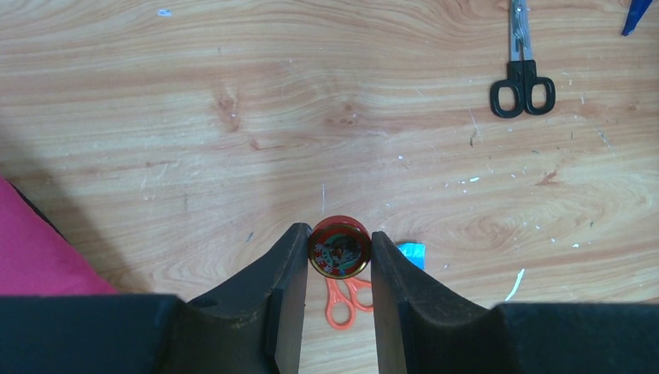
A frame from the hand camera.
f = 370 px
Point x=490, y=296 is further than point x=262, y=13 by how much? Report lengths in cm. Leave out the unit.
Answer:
5.1
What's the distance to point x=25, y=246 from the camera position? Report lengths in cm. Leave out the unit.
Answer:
21.5
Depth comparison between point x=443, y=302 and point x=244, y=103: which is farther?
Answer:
point x=244, y=103
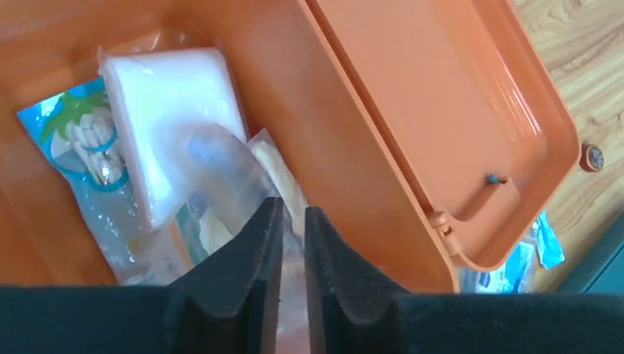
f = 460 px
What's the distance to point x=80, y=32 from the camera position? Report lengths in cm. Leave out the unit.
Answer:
23.8
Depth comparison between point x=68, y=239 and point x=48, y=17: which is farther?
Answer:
point x=68, y=239
